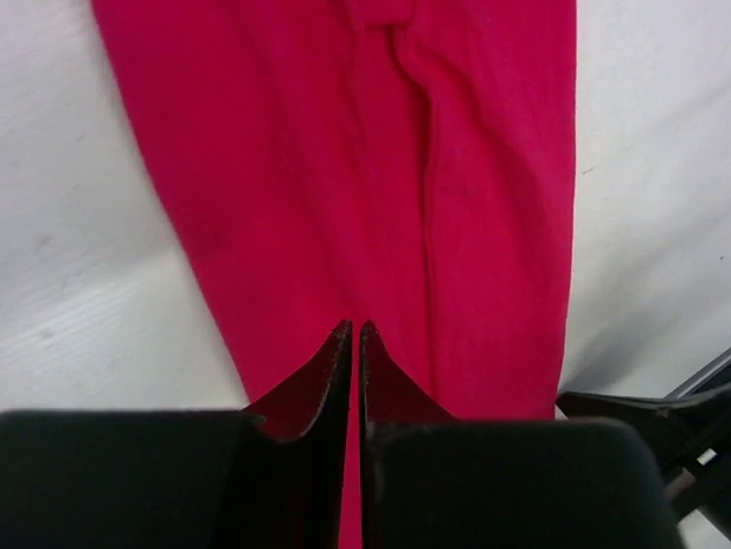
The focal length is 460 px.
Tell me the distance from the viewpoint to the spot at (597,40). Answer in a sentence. Along the camera's viewing axis, the spot at (597,40) is 0.243 m out.
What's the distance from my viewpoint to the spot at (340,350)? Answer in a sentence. From the viewpoint of this photo, the spot at (340,350) is 0.117 m away.
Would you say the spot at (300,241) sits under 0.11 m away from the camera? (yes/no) no
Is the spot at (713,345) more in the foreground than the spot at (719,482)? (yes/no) no
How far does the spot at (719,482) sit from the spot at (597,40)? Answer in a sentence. The distance of the spot at (597,40) from the spot at (719,482) is about 0.256 m.
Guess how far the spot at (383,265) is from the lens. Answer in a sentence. The distance between the lens and the spot at (383,265) is 0.231 m.
